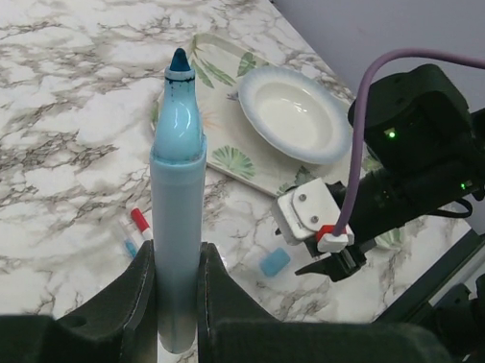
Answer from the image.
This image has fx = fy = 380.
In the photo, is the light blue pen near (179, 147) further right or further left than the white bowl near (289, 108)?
Left
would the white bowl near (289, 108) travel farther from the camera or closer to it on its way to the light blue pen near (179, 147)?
Closer
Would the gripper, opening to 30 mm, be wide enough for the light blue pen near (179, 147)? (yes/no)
Yes
